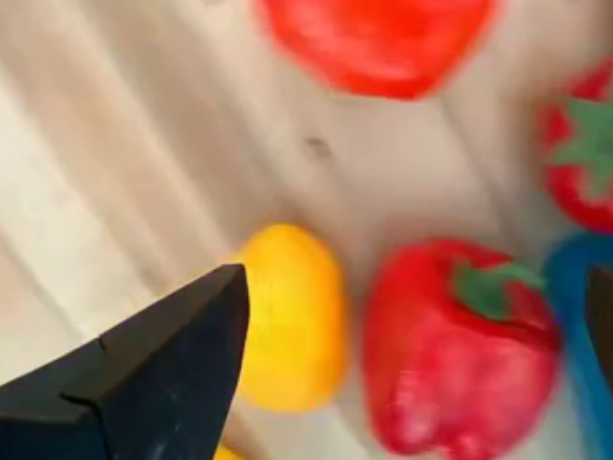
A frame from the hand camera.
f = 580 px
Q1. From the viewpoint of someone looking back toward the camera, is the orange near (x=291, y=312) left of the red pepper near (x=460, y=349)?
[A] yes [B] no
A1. B

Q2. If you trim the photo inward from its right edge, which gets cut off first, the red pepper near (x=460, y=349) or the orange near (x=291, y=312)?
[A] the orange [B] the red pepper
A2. B

